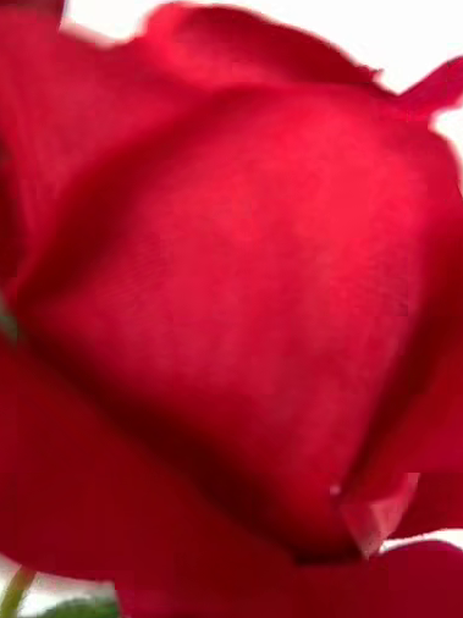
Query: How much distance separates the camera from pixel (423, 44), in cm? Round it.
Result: roughly 10 cm
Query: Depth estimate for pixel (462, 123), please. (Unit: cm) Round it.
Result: roughly 10 cm
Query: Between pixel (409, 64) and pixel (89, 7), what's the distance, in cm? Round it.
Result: roughly 7 cm
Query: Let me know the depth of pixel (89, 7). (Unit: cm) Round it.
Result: roughly 10 cm
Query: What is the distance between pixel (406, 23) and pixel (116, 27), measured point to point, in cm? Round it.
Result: roughly 6 cm
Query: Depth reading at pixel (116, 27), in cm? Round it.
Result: roughly 10 cm
